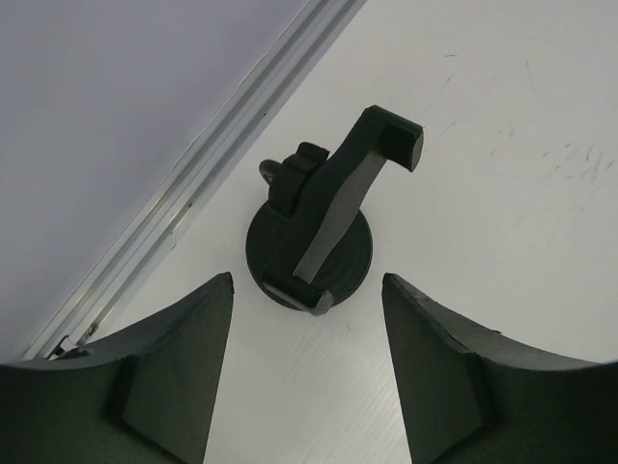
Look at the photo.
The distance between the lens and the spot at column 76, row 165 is 29.8 cm.
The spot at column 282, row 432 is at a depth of 31.4 cm.
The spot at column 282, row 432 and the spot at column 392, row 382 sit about 10.1 cm from each other.
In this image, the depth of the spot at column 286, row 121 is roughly 36.4 cm.
